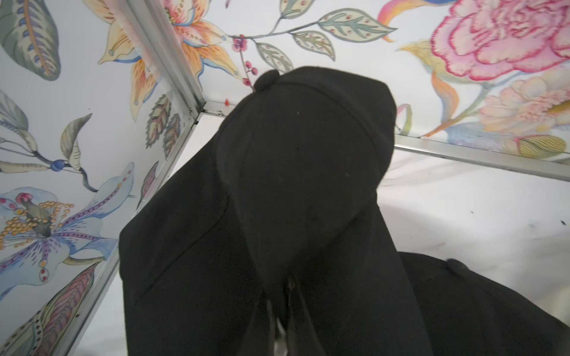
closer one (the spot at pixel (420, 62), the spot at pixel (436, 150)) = spot at pixel (420, 62)
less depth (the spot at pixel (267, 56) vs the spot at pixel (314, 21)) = spot at pixel (314, 21)
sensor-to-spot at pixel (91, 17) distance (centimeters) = 22.8
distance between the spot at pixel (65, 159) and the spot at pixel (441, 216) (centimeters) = 46.9
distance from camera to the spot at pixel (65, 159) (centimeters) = 23.3
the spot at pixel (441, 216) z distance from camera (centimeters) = 26.4
